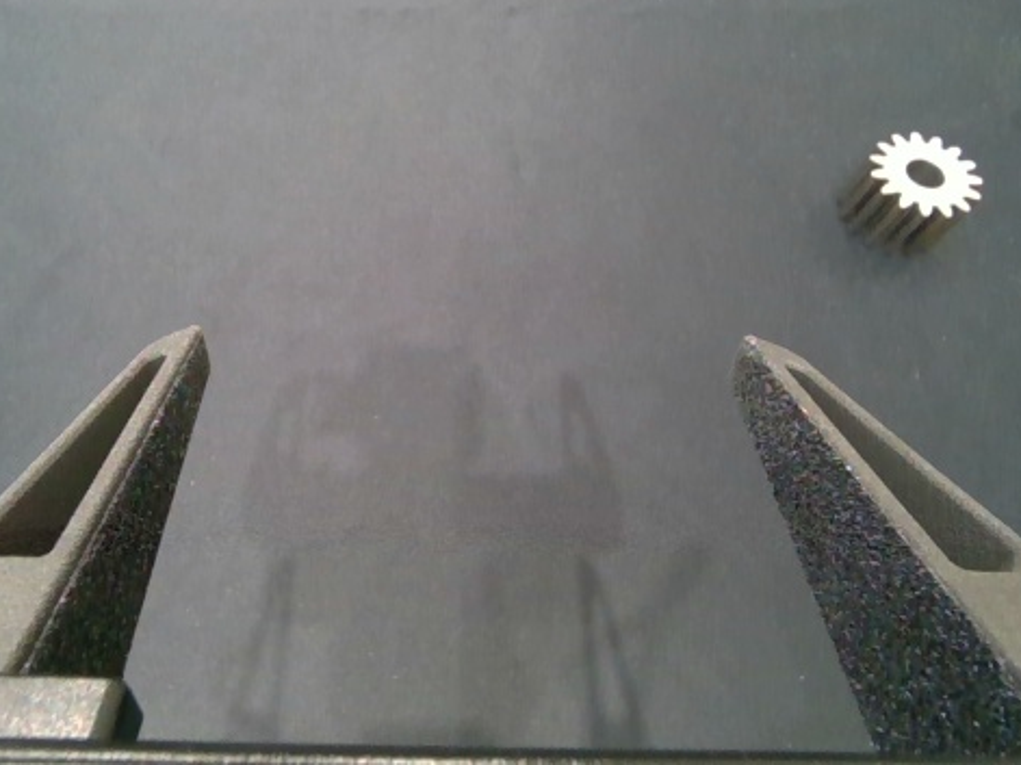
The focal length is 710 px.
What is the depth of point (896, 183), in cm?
27.6
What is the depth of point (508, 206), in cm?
30.5
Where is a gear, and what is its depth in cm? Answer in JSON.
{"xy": [911, 198], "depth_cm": 27.3}
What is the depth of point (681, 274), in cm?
29.0
